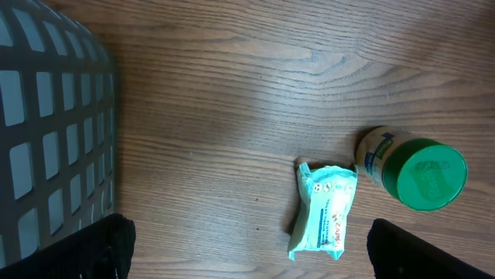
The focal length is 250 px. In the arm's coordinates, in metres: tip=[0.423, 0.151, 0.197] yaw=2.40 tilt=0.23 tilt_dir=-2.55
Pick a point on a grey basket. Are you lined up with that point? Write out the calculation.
Grey basket: pixel (57, 64)
Where the gripper would land: (238, 129)
Gap right in the picture ≈ -0.107 m
Gap up in the picture ≈ 0.063 m
Picture right, in the arm's axes = (cos(yaw), sin(yaw)) = (cos(2.40), sin(2.40)) = (-0.737, 0.675)
Picture up, in the arm's axes = (-sin(yaw), cos(yaw)) = (-0.675, -0.737)
Move = gap right × picture right + gap up × picture up = -0.107 × (-0.737, 0.675) + 0.063 × (-0.675, -0.737) = (0.036, -0.119) m
New position = tip + move = (0.423, 0.151) + (0.036, -0.119) = (0.459, 0.032) m
Distance to move = √(0.036² + (-0.119)²) = 0.124 m
Lined up (within 0.02 m)? 0.124 ≥ 0.02, so no
